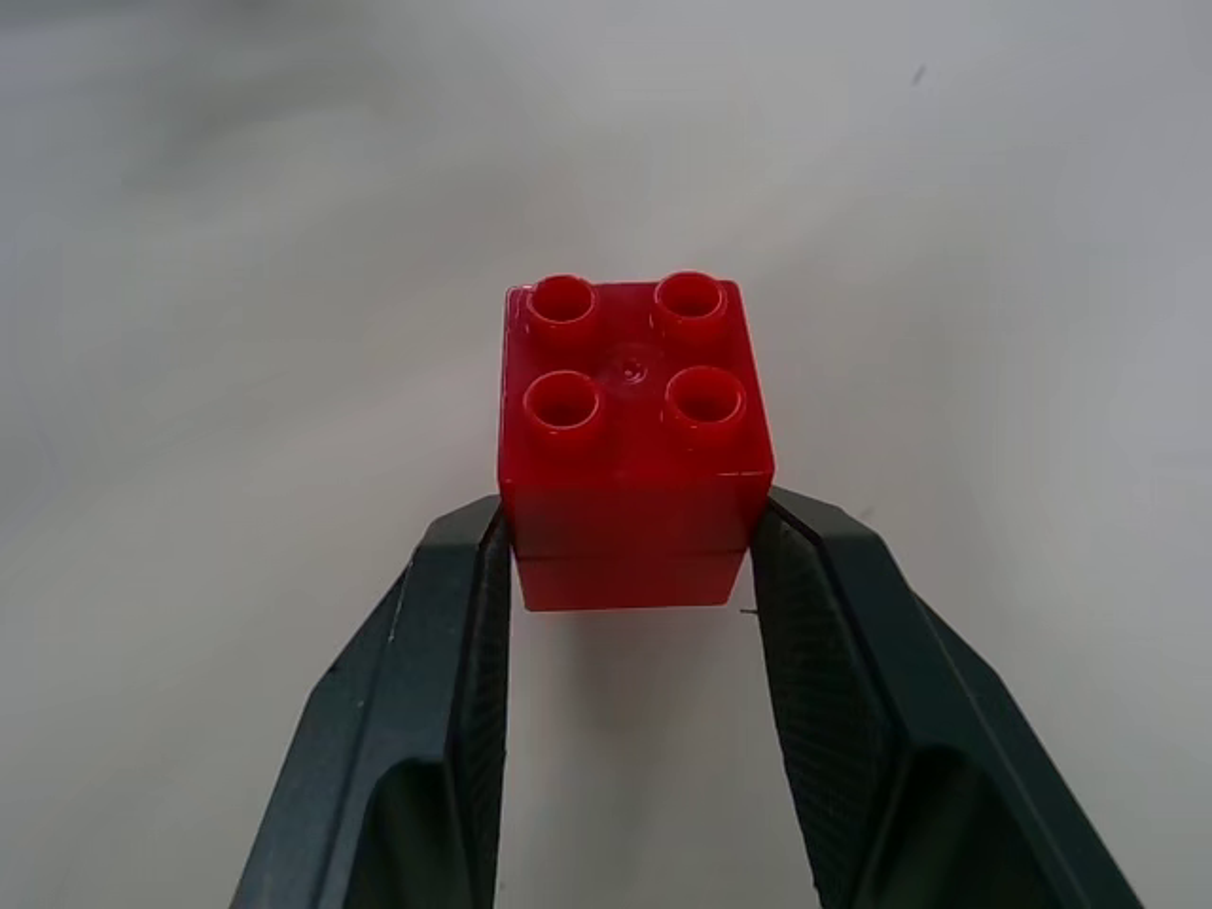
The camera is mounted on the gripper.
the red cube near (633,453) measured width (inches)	1.2
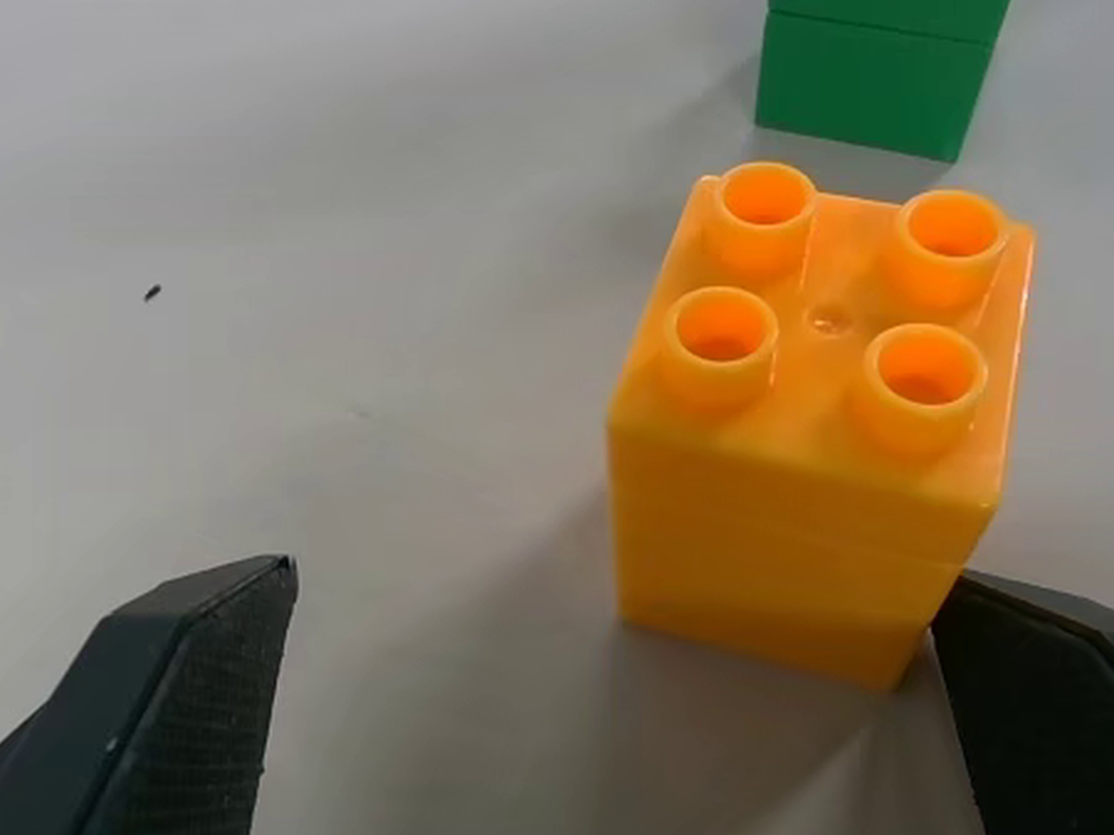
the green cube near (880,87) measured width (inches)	0.6
